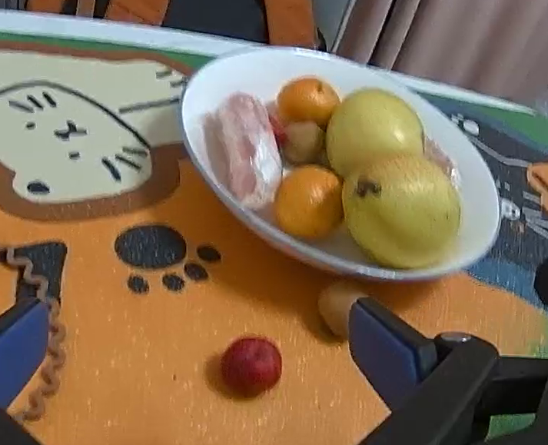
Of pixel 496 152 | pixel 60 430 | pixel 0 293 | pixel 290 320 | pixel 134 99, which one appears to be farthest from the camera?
pixel 496 152

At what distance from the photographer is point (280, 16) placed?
68.0 centimetres

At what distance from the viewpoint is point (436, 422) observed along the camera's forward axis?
76mm

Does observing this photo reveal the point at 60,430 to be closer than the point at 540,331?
Yes

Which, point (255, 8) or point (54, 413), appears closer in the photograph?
point (54, 413)

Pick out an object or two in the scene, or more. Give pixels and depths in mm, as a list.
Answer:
- small red fruit [251,366]: 241 mm
- white bowl [476,189]: 363 mm

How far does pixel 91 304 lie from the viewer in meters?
0.258

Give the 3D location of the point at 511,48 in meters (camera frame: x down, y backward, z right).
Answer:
(-0.598, -1.866, 0.870)

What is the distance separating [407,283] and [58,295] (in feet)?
0.643

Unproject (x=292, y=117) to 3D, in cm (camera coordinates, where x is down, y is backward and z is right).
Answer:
(-6.8, -37.3, 1.3)

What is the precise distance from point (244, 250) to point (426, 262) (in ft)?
0.324

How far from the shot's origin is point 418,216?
276 mm

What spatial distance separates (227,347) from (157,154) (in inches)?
5.49

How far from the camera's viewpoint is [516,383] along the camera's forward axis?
95 millimetres

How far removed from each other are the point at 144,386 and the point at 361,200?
13.4 cm

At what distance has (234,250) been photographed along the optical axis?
311mm

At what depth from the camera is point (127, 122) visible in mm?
360

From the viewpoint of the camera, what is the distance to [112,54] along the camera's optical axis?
1.347 ft
